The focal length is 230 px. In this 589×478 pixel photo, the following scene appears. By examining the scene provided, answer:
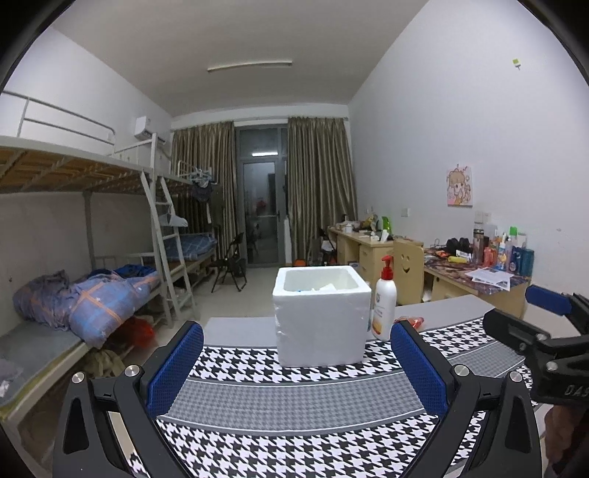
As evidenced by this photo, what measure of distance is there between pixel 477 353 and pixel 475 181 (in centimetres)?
140.5

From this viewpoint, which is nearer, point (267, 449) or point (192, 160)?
point (267, 449)

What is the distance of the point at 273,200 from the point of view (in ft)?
13.132

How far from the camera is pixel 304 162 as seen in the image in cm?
372.8

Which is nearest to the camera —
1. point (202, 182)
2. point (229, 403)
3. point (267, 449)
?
point (267, 449)

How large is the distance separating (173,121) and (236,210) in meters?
2.319

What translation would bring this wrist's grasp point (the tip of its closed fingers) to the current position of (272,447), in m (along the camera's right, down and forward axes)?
(-0.032, 0.226, 0.094)

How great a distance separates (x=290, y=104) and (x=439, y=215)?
3.374 meters

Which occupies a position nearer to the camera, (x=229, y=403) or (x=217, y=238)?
(x=229, y=403)

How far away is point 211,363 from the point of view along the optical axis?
414 millimetres

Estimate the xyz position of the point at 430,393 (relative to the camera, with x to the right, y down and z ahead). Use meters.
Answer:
(0.052, 0.053, 0.064)

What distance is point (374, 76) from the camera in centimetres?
232.5

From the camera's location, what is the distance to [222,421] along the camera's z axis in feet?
0.876

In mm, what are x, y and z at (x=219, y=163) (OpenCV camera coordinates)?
(-1343, -1628, 3610)

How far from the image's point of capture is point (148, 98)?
242.5 centimetres

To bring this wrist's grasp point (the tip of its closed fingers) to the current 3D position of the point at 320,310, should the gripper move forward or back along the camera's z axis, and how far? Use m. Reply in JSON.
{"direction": "forward", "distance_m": 0.252}

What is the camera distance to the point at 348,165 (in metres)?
3.781

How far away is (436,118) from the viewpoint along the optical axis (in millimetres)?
1415

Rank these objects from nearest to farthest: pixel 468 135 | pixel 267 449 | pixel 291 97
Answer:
1. pixel 267 449
2. pixel 468 135
3. pixel 291 97

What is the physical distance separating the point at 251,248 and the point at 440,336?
12.739 feet

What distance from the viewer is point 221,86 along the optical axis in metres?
2.709

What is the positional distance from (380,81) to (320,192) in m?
2.166

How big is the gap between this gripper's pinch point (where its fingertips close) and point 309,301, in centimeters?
25.3

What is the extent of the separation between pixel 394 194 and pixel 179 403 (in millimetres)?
2783

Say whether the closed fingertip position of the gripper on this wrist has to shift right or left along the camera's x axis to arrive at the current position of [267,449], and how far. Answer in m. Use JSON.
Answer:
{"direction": "left", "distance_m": 0.038}

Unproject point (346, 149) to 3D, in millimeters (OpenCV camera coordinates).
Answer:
(927, -1948, 3732)

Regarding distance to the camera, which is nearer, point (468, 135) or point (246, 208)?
point (468, 135)
